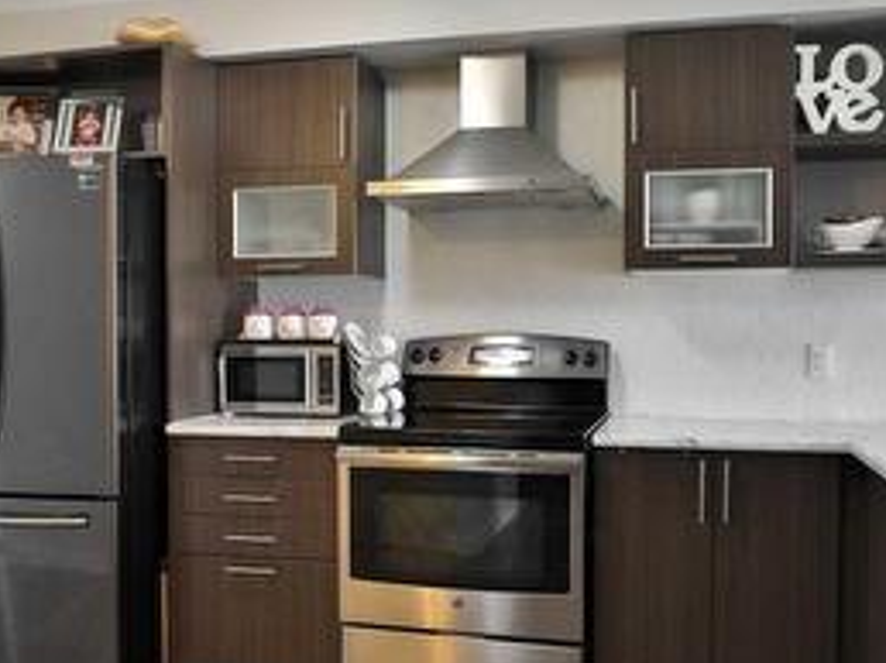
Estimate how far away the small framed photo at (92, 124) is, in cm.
310.0
